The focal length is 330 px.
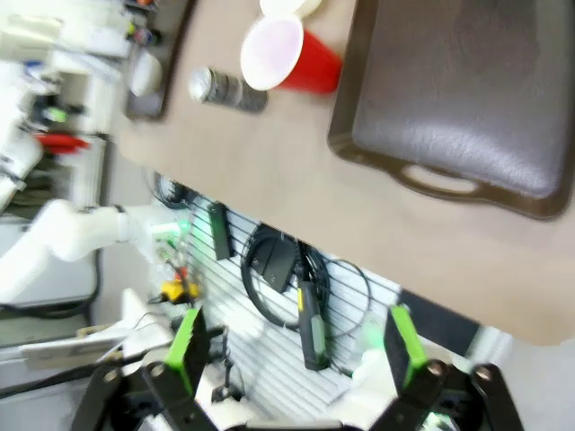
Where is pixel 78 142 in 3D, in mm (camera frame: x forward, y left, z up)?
(3346, 2632, 991)

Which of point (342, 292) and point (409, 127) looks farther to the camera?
point (342, 292)

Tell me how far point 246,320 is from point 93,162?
3946mm

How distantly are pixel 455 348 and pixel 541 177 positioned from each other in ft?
1.00

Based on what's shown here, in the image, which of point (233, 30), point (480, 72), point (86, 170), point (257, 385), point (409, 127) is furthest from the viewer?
point (86, 170)

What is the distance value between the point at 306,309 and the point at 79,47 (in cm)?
418.5

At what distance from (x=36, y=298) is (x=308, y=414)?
455.9 centimetres

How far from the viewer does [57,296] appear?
12.059 feet

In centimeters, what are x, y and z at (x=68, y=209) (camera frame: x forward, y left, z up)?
(72.2, 59.0, 3.4)

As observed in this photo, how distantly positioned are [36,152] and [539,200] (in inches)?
42.97

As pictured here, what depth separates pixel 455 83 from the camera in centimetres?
30.0

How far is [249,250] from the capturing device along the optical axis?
72.1 centimetres

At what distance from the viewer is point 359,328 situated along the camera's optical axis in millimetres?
566

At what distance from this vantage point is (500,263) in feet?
0.94

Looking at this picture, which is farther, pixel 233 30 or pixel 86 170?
pixel 86 170

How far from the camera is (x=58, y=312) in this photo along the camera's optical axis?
3.75 meters

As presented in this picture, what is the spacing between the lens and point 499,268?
289 millimetres

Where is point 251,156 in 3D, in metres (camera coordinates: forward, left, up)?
(0.525, 0.067, 0.108)

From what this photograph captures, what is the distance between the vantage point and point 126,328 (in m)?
1.05

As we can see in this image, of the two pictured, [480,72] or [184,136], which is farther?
[184,136]

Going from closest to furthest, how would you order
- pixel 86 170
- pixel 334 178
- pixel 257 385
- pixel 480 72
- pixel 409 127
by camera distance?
pixel 480 72 → pixel 409 127 → pixel 334 178 → pixel 257 385 → pixel 86 170

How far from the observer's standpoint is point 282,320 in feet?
2.28

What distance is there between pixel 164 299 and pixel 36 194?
3.56 meters
